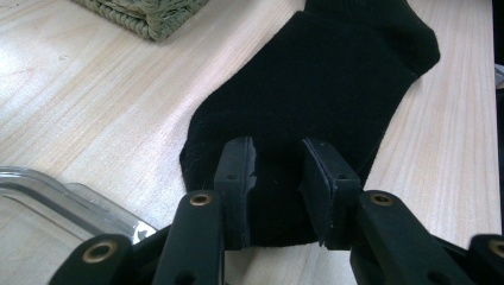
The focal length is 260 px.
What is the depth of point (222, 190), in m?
0.070
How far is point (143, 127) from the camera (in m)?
0.117
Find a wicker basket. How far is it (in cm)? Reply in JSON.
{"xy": [152, 17], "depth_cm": 12.6}
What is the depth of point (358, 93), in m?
0.131
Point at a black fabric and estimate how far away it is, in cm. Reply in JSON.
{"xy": [319, 88], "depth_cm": 12.3}
